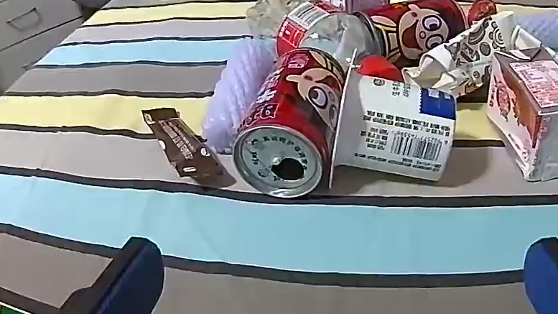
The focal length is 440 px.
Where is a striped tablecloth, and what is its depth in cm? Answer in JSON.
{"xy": [279, 235], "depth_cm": 21.1}
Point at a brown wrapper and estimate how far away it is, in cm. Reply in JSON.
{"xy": [185, 146], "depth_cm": 25.7}
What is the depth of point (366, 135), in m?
0.219
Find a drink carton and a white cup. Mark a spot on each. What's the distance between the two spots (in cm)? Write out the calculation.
Drink carton: at (537, 113), depth ≈ 21.5 cm
White cup: at (397, 130), depth ≈ 21.7 cm
Difference in the image plane ≈ 7.5 cm
Depth difference = 21.7 − 21.5 = 0.2 cm
Distance = √(difference in the image plane² + depth difference²) = √(7.5² + 0.2²) = 7.5 cm
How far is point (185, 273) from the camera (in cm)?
18.9
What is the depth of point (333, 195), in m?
0.234
